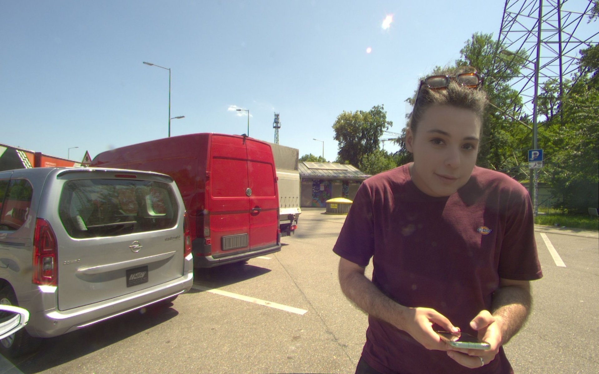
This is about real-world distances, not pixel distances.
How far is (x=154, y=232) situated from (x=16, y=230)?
118 cm

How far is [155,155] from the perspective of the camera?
5818 mm

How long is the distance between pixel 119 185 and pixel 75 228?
0.60 m

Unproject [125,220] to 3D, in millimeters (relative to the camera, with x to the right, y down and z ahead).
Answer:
(-1853, 286, 3262)

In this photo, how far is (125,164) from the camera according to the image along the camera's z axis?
21.2ft

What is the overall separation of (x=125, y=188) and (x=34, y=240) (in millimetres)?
868

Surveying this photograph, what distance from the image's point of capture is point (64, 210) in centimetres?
282

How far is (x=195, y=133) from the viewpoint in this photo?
5.11m

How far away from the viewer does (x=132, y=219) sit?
328cm

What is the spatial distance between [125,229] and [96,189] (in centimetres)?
49

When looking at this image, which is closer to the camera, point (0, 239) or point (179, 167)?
point (0, 239)

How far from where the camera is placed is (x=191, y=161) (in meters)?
5.15

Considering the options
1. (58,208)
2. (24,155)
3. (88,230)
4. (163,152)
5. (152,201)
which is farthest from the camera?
(24,155)

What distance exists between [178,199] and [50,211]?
4.41 feet

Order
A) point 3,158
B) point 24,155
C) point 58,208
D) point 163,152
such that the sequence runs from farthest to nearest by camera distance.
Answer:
1. point 24,155
2. point 3,158
3. point 163,152
4. point 58,208

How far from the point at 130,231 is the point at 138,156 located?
345cm

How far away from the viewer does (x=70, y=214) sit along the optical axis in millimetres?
2915

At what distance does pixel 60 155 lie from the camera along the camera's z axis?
21214mm

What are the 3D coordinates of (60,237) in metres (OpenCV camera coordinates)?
(-2.15, 0.39, 2.75)

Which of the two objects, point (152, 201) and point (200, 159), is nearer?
point (152, 201)

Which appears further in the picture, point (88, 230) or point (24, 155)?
point (24, 155)

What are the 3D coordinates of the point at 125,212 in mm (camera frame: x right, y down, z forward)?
(-1848, 197, 3251)

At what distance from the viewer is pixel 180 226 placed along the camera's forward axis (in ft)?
12.8
